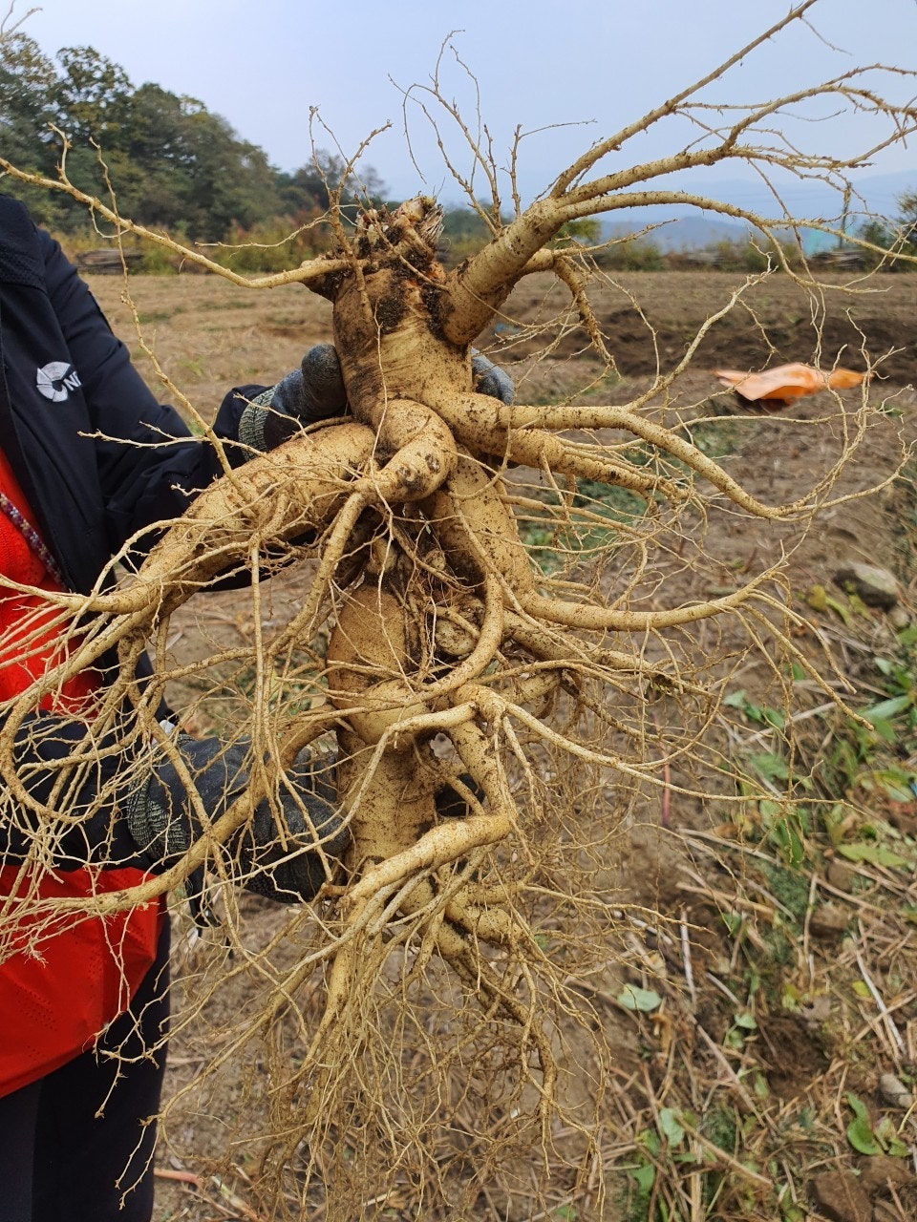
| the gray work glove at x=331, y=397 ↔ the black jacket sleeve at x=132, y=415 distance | 0.159 meters |
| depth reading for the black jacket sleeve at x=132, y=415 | 0.884 meters |
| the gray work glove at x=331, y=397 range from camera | 0.915 meters |
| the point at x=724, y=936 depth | 1.295 meters |
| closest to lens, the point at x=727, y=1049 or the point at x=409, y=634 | the point at x=409, y=634 |
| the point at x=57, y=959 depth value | 0.796 meters |
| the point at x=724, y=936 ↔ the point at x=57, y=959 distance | 0.787 meters |
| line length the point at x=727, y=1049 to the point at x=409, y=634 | 0.657 meters |
